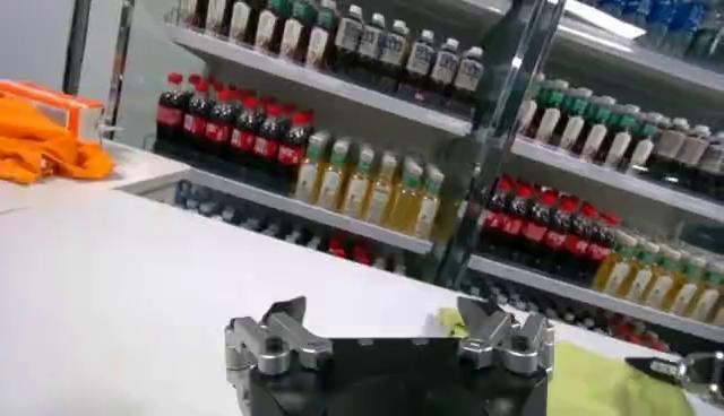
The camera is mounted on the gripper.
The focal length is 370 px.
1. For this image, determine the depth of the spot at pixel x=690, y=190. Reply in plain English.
The z-distance from the camera to the spot at pixel x=690, y=190 is 112cm.
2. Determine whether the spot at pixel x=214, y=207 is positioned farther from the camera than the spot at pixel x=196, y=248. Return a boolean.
True
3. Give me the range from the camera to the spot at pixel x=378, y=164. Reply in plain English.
Along the camera's viewing axis, the spot at pixel x=378, y=164 is 111cm out.
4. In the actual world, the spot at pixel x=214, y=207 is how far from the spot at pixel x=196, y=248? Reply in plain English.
The direct distance between the spot at pixel x=214, y=207 and the spot at pixel x=196, y=248 works out to 76cm.
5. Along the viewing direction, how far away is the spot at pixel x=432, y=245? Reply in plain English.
The picture puts the spot at pixel x=432, y=245 at a depth of 108cm.
